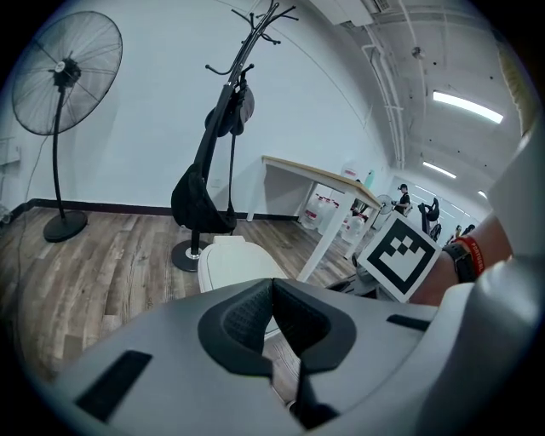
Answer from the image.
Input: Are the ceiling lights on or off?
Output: The ceiling lights are on.
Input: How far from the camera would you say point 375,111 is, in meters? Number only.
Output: 2.08
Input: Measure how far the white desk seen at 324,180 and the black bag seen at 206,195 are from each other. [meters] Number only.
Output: 0.66
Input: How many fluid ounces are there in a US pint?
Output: There are 16 US fluid ounces in a US pint.
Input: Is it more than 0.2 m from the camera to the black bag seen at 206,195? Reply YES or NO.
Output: YES.
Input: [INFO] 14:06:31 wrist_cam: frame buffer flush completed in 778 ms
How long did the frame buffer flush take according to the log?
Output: 778 ms
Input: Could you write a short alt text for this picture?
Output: A fisheye view past a gripper into a white-walled room with a wooden-look floor, a fan, a coat stand and a table.
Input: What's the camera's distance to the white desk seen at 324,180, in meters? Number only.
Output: 0.76
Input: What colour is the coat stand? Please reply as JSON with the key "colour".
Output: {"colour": "black"}
